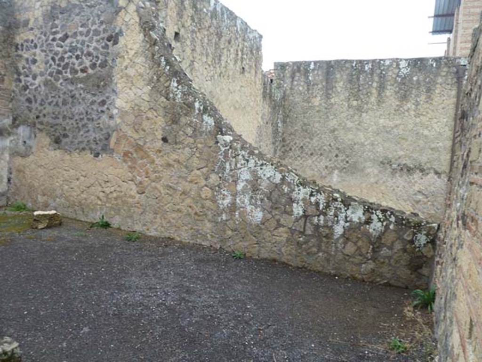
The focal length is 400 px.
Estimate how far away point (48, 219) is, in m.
5.07
